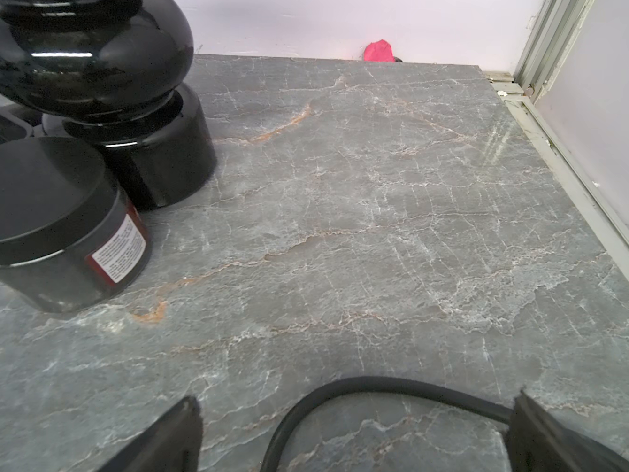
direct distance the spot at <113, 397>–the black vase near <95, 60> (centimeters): 15.3
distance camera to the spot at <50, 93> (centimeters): 17.2
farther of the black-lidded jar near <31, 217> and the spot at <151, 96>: spot at <151, 96>
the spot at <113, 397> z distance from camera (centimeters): 16.7
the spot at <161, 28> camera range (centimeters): 18.3
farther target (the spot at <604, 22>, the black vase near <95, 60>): spot at <604, 22>
